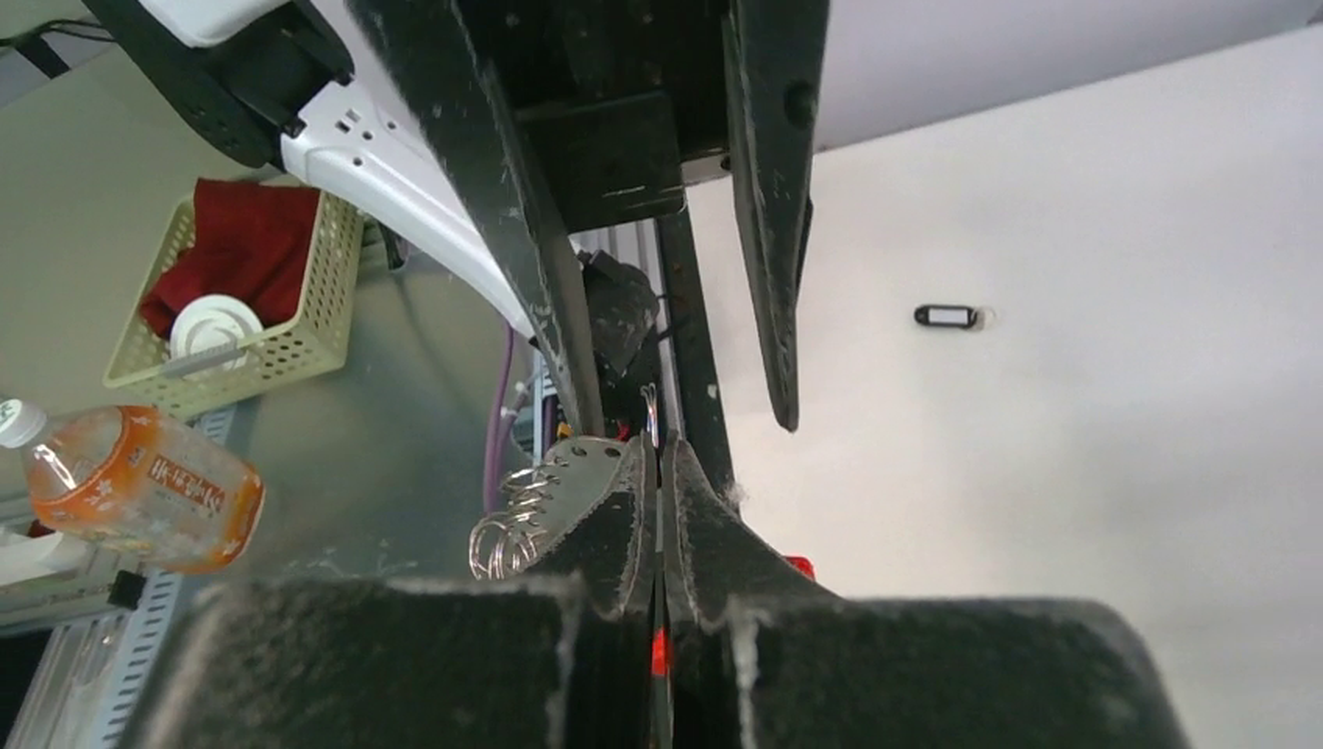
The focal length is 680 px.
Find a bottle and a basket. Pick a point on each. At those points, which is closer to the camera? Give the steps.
Bottle: pixel (134, 484), depth ≈ 49.3 cm
Basket: pixel (295, 350), depth ≈ 65.1 cm
Compare the depths: 49.3 < 65.1
Answer: bottle
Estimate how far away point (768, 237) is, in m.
0.157
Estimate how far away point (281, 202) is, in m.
0.769
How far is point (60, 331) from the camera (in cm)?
87.3
